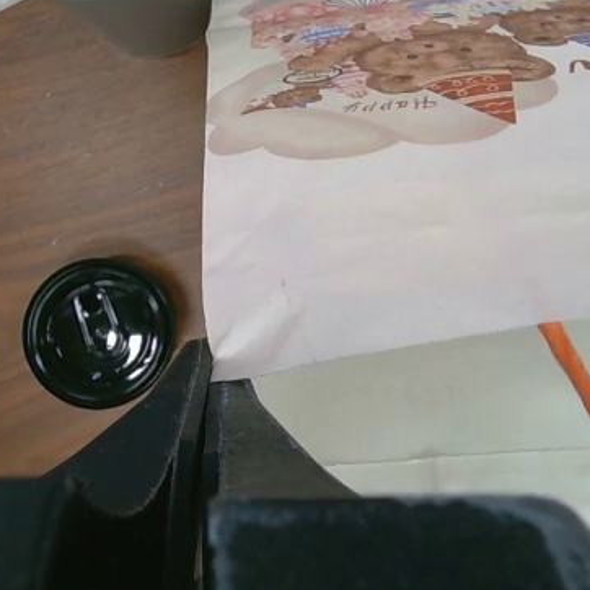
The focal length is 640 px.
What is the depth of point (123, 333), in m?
0.392
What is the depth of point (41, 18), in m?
0.395
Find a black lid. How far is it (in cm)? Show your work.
Pixel: (101, 317)
Endpoints: (65, 400), (132, 266)
Apparent span = √((132 − 65)² + (400 − 266)²) = 150 px
Actual span ≈ 8.9 cm
Depth = focal length × actual span ÷ apparent span = 640 × 8.9 ÷ 150 = 38.0 cm
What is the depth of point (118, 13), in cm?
28.7
